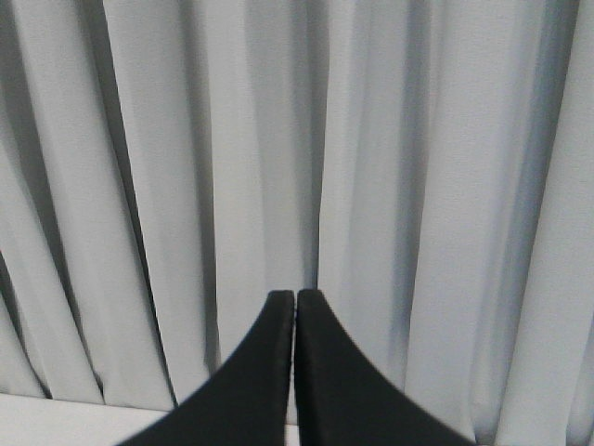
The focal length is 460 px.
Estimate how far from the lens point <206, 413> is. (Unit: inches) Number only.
2.5
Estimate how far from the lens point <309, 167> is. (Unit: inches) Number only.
20.1
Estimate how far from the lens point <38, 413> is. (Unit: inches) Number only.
27.5
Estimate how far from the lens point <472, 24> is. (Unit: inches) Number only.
16.4
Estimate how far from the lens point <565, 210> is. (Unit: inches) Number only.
18.3
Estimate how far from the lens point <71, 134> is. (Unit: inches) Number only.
20.1
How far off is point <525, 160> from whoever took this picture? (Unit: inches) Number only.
19.0
